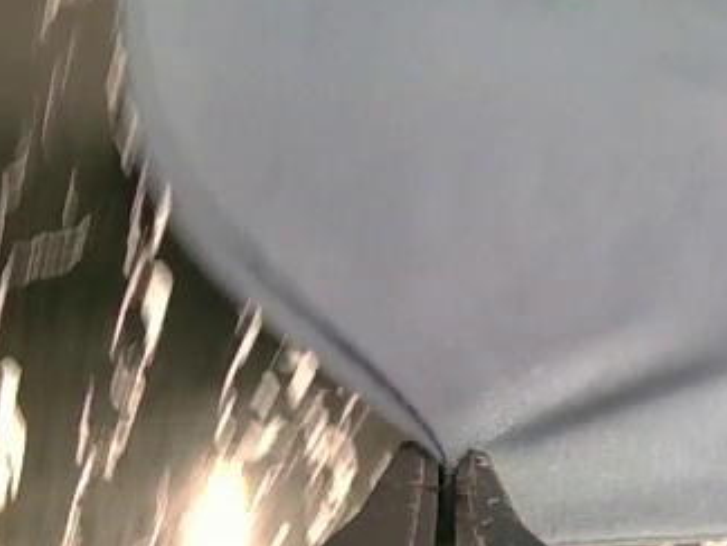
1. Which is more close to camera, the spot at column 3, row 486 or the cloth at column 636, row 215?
The spot at column 3, row 486 is in front.
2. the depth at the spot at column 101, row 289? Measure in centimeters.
The spot at column 101, row 289 sits about 39.8 centimeters away.
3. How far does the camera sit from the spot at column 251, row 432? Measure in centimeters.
40.9 centimeters, roughly.
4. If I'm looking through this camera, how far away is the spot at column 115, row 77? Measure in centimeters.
Maybe 41.3 centimeters.
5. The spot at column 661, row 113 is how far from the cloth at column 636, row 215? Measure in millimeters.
Roughly 68 millimeters in a straight line.
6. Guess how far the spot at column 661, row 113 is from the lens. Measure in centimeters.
Approximately 50.5 centimeters.
